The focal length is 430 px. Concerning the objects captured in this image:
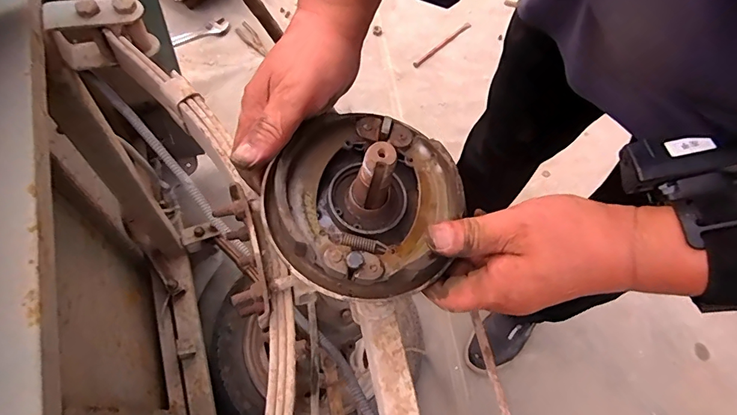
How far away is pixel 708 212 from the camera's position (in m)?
0.230

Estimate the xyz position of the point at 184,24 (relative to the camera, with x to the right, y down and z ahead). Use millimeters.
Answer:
(-618, -614, 1439)

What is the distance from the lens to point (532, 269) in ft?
0.819

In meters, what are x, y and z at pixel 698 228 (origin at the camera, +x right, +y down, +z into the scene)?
(0.178, 0.011, 0.231)

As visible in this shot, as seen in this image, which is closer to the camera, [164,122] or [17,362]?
[17,362]

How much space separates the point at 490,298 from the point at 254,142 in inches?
6.88

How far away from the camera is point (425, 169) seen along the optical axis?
0.314 m

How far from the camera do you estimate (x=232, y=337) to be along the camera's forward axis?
34.63 inches

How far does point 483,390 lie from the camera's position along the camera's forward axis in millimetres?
946

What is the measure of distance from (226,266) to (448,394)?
0.595 metres

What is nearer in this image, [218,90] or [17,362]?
[17,362]

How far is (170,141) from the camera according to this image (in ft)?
3.404

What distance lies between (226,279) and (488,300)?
2.864ft

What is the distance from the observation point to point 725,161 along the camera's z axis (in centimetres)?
25.2

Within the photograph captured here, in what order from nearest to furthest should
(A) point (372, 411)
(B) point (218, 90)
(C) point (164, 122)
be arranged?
(A) point (372, 411) < (C) point (164, 122) < (B) point (218, 90)

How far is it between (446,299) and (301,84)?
0.166m

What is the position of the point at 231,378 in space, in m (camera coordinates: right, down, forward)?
(-0.269, 0.336, 0.842)

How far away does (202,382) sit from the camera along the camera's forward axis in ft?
2.560

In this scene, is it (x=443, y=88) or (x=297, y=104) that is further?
(x=443, y=88)

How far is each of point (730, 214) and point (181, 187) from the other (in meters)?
0.954

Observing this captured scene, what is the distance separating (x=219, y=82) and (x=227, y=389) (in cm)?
81.8

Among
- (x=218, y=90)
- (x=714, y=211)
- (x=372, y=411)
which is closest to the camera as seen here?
(x=714, y=211)

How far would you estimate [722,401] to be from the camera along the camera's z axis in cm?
94.9
